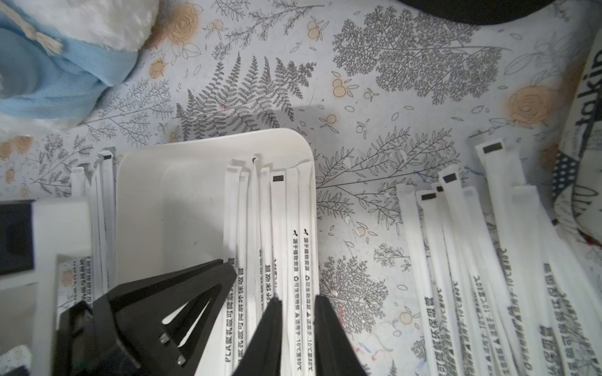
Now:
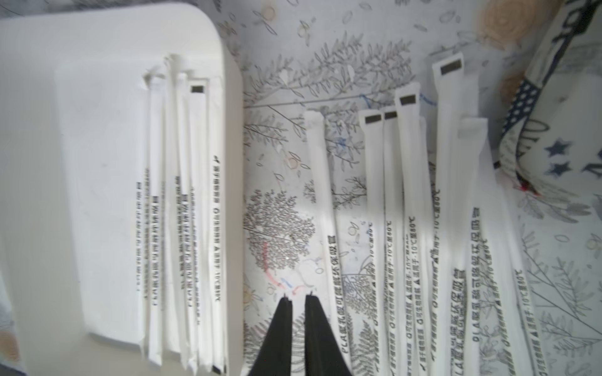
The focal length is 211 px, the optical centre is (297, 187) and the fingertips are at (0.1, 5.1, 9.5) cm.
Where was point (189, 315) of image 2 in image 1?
out of view
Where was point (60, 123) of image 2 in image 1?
[162, 211]
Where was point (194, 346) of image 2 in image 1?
out of view
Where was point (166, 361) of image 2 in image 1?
out of view
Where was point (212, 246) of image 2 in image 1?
[293, 313]
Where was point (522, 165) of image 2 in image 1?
[582, 223]
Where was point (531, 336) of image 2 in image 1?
out of view
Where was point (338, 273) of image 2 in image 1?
[416, 336]
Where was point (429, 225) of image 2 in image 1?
[499, 283]
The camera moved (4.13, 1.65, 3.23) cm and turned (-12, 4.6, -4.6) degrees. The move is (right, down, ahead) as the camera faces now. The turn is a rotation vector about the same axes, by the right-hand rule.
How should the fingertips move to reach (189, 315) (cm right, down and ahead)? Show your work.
In image 1: out of view, so can't triangulate
Estimated depth: about 17.8 cm
Right of the camera: about -9.1 cm
Down from the camera: about 10.1 cm
Offset = (right, down, depth) - fingertips = (-9.1, 10.1, 17.8) - (0.1, 5.1, 9.5) = (-9.2, 5.0, 8.3) cm
Would the fingertips close on that exact spot? no
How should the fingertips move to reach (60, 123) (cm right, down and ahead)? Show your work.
In image 1: (162, 211)
Lens distortion: small
Corrected for the turn = (162, 211) rotated by (12, -4.6, 4.6) degrees = (136, 154)
Parallax in x = 136 - 60 = 76 px
Pixels from centre = 136 - 297 = -161 px
Depth = (focal length * move right - pixels from centre * move ahead) / parallax = (211 * 4.13 - (-161) * 3.23) / 76 = (871.43 - (-520.03)) / 76 = 1391.46 / 76 = 18.3 cm
Right of the camera: about -20.7 cm
Down from the camera: about -5.2 cm
Offset = (right, down, depth) - fingertips = (-20.7, -5.2, 18.3) - (0.1, 5.1, 9.5) = (-20.8, -10.3, 8.8) cm
Would the fingertips close on that exact spot? no
